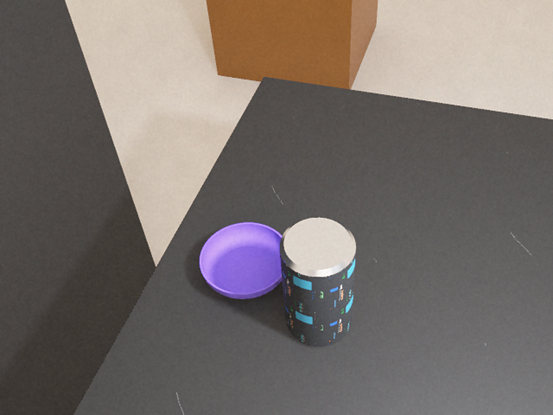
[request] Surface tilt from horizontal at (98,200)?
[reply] around 90°
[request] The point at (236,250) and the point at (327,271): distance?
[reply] around 18.9cm
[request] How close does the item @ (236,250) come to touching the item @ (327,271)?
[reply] around 1.6cm
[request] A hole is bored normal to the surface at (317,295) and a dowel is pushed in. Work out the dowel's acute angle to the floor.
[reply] around 0°
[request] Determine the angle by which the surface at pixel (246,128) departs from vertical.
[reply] around 90°
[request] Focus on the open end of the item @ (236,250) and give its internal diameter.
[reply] around 9.1cm
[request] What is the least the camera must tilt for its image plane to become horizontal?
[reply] around 43°
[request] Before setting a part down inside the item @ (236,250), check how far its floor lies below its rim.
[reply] around 2.1cm
